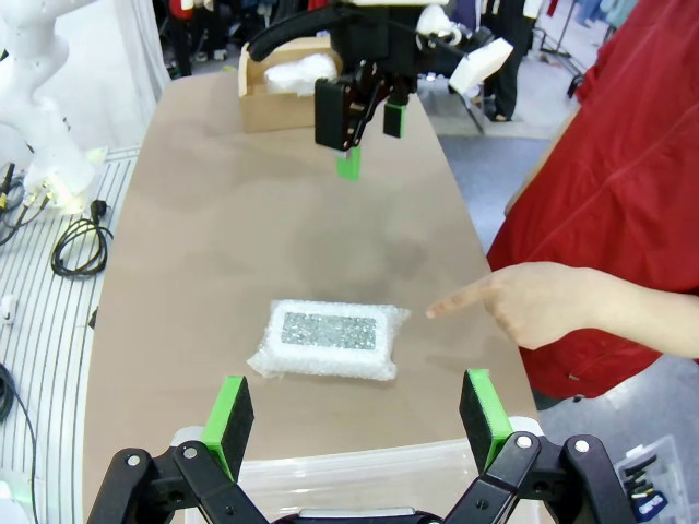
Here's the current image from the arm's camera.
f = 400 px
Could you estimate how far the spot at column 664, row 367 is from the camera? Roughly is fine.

145cm

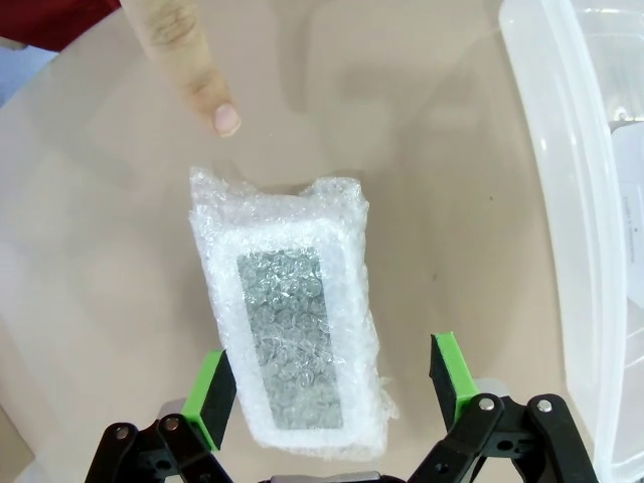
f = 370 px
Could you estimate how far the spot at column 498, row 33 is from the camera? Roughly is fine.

18cm

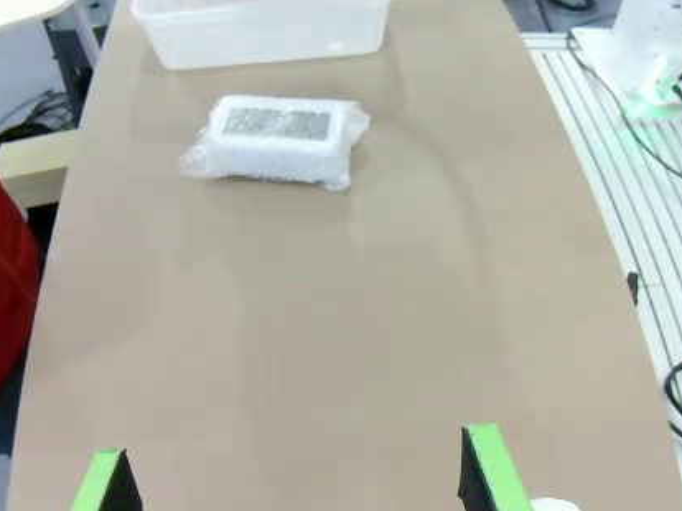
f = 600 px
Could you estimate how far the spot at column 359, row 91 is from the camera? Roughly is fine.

72cm

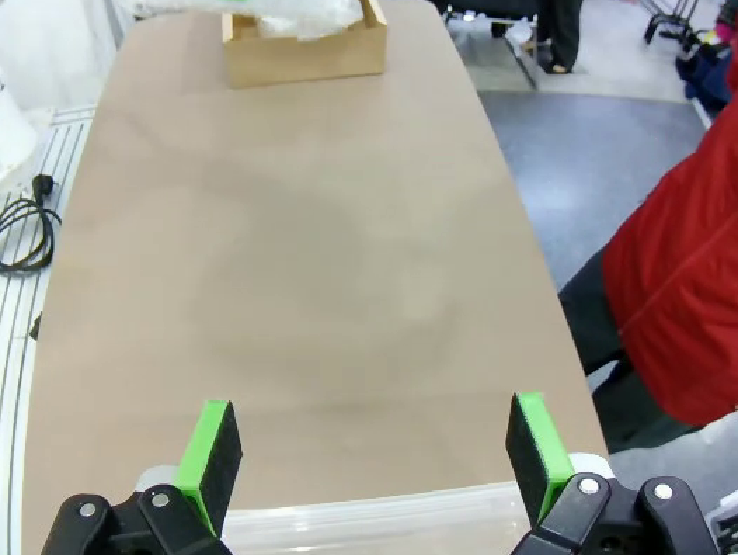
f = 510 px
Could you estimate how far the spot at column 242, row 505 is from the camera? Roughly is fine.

42cm

